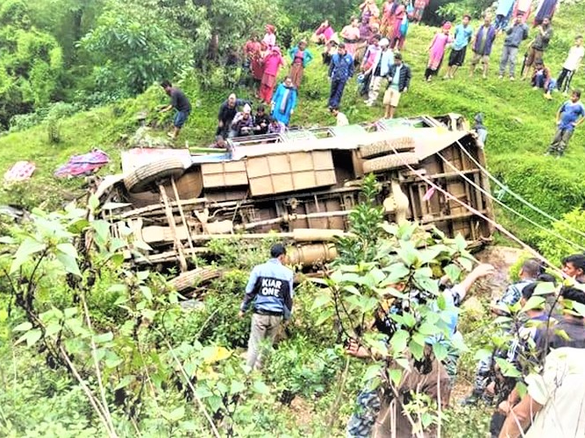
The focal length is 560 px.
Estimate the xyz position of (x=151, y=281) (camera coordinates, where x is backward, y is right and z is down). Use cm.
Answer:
(-319, -79, 35)

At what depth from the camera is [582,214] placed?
8604 mm

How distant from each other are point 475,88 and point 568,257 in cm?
946

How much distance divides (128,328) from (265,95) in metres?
9.88

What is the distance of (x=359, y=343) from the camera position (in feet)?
8.32

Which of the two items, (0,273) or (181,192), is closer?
(0,273)

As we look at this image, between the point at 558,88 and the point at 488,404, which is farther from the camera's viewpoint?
the point at 558,88

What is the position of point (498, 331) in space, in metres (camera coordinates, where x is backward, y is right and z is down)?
(-3.36, 1.25, 0.69)

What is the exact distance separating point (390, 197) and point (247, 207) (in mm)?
2090

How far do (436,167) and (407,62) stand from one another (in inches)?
253

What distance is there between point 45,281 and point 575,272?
3554 mm

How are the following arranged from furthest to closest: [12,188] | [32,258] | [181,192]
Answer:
[12,188] > [181,192] > [32,258]

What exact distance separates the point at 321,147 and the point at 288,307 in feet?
11.2

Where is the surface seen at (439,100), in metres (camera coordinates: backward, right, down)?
(-12.38, 3.29, -2.65)

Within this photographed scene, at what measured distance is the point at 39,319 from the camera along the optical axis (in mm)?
2575

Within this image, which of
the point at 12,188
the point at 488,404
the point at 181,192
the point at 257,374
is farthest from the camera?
the point at 12,188

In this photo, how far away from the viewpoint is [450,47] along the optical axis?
13.6 meters

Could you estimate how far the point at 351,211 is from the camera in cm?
796

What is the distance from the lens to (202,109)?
486 inches

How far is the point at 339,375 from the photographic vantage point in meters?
4.24

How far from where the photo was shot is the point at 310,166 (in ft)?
26.3

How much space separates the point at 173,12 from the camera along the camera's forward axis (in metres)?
11.5

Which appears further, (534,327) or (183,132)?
(183,132)
